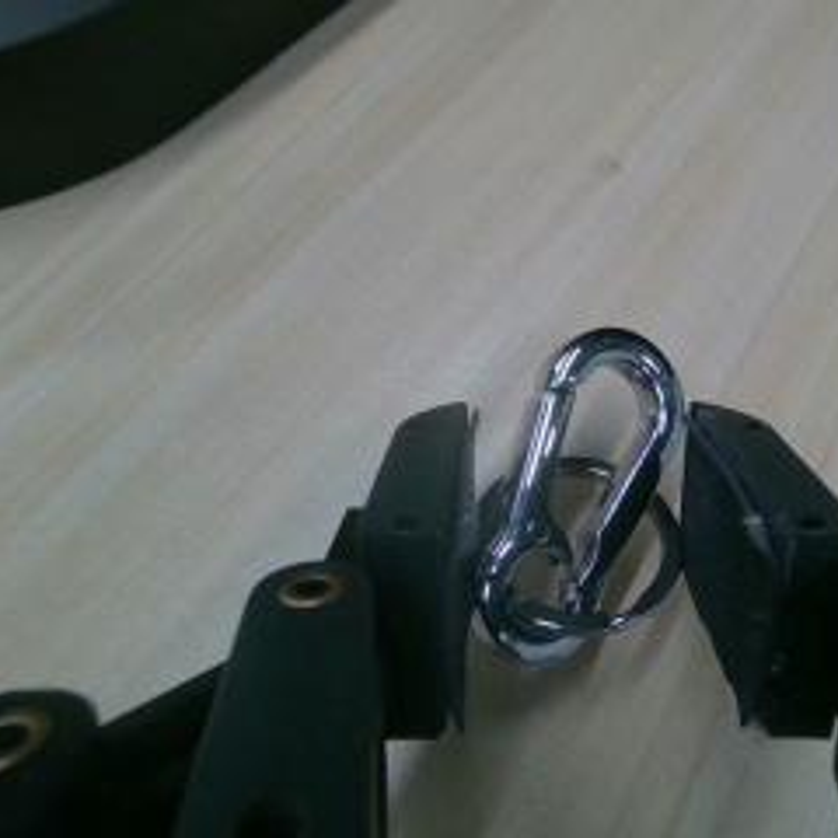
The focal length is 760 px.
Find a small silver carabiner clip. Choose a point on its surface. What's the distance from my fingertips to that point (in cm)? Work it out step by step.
Where the fingertips would meet: at (571, 469), depth ≈ 11.4 cm
Small silver carabiner clip: at (539, 630), depth ≈ 9.0 cm
Ahead = object depth - fingertip depth = 9.0 - 11.4 = -2.4 cm
Right of the fingertips ≈ -0.6 cm
Down from the fingertips ≈ 1.7 cm
Total distance = √(ahead² + right² + down²) = √((-2.4)² + (-0.6)² + 1.7²) = 3.0 cm
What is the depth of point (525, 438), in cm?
10.1
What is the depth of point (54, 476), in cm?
12.2
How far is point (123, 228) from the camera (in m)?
0.15
